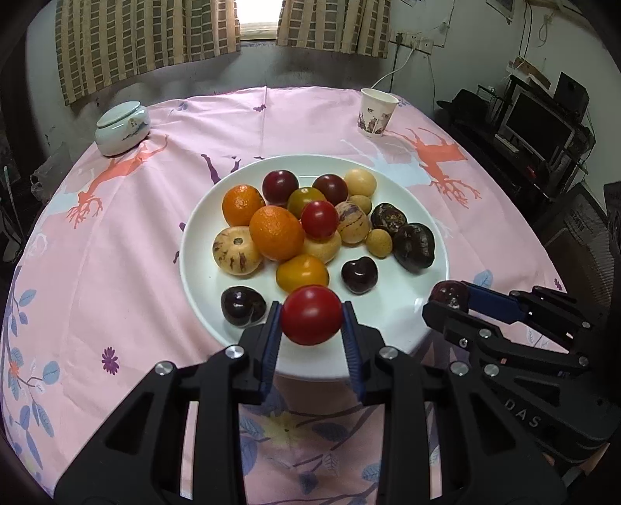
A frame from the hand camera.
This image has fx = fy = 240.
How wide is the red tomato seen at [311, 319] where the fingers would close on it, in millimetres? 30 mm
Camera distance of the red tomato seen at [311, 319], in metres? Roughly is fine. 0.10 m
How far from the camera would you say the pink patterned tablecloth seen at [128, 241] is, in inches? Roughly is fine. 9 in
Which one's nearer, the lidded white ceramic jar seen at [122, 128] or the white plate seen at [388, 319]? The white plate
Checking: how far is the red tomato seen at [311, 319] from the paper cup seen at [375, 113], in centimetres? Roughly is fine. 39 cm
